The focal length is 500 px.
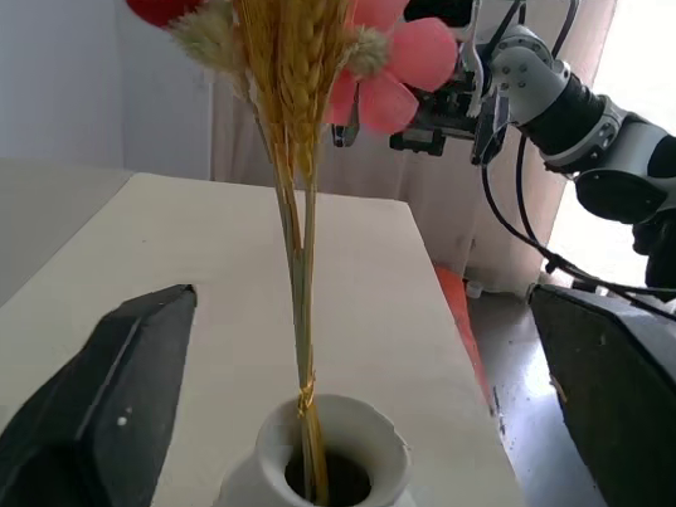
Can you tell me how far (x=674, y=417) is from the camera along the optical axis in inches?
2.55

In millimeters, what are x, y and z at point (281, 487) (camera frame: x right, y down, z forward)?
(-16, 68, 140)

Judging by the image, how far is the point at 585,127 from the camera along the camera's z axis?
1.257 feet

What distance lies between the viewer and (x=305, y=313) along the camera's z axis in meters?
0.154

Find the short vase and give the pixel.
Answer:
(326, 490)

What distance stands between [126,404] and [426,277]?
1.600ft

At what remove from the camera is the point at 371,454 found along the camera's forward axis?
0.162 meters

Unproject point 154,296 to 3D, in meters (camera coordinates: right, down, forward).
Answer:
(-0.033, 0.008, 0.088)

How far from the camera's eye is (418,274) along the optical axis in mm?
541

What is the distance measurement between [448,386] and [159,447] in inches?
12.95

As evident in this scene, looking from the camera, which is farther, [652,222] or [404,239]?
[404,239]

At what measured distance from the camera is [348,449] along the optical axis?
16.7 cm

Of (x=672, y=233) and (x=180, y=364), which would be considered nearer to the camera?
(x=180, y=364)

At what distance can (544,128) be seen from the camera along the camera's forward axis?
0.390 m

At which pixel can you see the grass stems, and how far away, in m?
(305, 339), 0.157 m

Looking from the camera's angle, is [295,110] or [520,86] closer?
[295,110]

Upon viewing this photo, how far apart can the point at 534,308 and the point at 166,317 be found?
0.241 ft

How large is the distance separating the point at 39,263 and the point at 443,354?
0.391 metres

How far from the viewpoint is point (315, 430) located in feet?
0.541
